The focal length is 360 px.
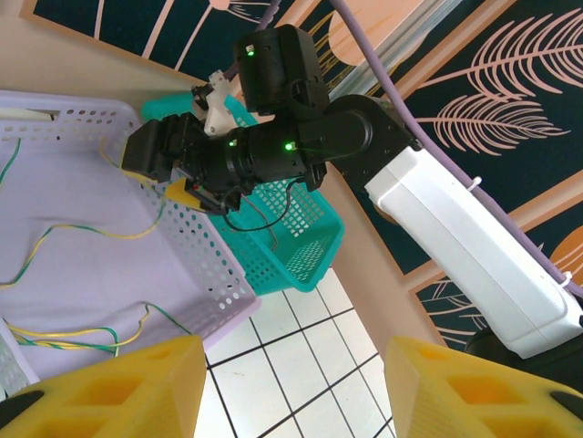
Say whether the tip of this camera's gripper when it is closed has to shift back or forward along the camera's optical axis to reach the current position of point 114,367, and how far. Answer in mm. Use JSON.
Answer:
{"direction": "back", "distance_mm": 20}

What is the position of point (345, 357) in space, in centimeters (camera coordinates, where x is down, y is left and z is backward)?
(24.5, -10.1, -64.8)

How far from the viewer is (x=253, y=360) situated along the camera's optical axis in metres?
0.501

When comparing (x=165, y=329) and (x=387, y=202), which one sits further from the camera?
(x=165, y=329)

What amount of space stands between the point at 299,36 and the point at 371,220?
1.847ft

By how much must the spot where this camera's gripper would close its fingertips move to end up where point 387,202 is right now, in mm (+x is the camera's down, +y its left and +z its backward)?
(-49, -76, -191)

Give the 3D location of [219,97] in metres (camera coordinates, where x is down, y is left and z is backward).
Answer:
(-0.133, 0.076, -0.387)

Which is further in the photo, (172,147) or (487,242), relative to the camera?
(172,147)

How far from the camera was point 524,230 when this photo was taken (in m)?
0.634

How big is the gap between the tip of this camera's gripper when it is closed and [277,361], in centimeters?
47.0

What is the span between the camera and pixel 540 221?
620mm

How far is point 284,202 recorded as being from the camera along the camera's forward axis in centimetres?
72.0

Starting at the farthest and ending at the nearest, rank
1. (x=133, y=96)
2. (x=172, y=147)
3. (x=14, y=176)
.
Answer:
(x=133, y=96) > (x=14, y=176) > (x=172, y=147)

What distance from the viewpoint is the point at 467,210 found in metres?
0.267

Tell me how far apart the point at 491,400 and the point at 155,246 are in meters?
0.479

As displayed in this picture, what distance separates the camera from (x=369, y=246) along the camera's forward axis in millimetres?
807

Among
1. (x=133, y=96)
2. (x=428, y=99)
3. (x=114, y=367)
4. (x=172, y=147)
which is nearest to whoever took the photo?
(x=114, y=367)

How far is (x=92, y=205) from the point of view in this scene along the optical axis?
18.16 inches

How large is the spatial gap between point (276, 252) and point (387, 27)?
0.507 m

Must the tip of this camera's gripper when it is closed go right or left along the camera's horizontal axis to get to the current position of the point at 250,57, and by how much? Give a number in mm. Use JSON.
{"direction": "left", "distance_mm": 34}

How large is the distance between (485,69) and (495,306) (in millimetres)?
569

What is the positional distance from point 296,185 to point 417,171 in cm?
44.4

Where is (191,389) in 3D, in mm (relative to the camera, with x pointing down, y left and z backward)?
(40, 23, -85)

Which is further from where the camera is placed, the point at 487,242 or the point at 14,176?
the point at 14,176

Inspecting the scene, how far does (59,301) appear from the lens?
0.369m

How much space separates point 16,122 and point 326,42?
0.525m

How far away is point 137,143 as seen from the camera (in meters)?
0.351
